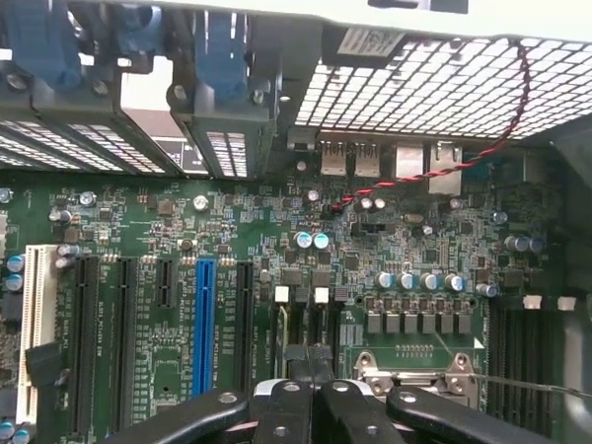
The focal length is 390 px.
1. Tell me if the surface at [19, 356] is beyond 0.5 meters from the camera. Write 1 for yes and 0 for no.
0
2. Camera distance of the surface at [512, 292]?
approximately 22.4 centimeters
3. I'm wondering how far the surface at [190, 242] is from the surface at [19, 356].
approximately 10.6 centimeters
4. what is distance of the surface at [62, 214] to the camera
approximately 19.3 centimeters
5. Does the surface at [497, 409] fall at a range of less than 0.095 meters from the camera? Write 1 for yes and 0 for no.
0
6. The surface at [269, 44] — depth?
approximately 10.2 centimeters
